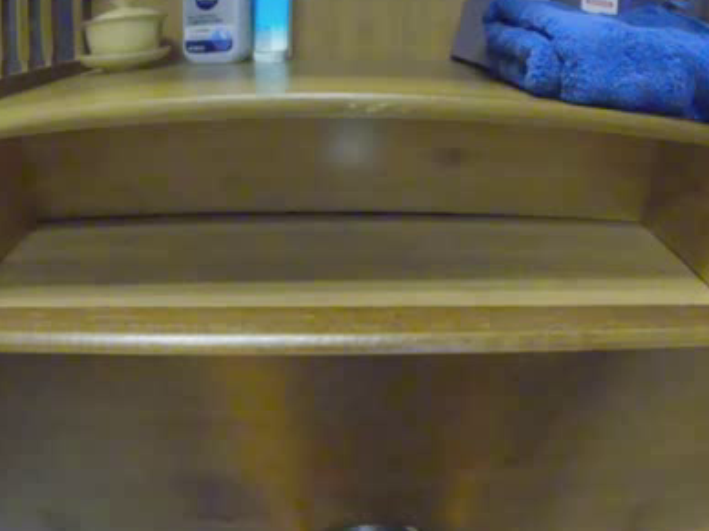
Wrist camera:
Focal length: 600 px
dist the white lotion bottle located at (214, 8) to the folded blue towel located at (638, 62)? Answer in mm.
The distance is about 382 mm.
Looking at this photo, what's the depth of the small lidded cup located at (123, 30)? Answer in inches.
The camera is 19.0 in from the small lidded cup located at (123, 30).
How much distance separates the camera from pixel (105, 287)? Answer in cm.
Its depth is about 32.7 cm.
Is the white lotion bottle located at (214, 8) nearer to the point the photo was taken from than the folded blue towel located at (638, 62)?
No
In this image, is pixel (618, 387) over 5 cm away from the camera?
Yes
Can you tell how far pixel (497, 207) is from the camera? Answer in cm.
Maybe 43.3 cm.
